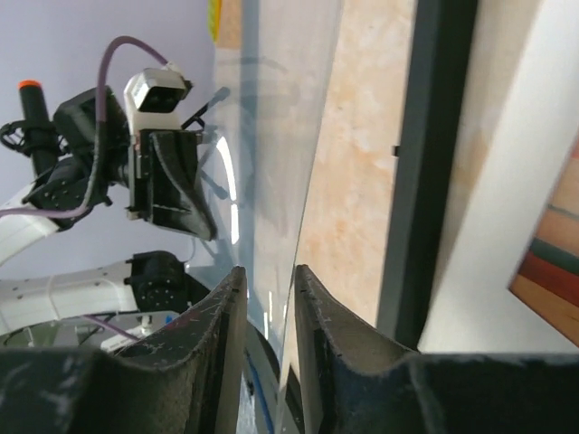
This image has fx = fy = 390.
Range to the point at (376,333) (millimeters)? Somewhere near 85 mm.
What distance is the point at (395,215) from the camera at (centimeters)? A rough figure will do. Close to 16 cm.
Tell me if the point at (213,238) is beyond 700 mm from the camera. No
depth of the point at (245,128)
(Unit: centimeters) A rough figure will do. 48 cm from the camera.
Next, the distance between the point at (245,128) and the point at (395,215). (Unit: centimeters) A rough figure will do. Around 35 cm.
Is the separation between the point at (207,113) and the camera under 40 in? Yes
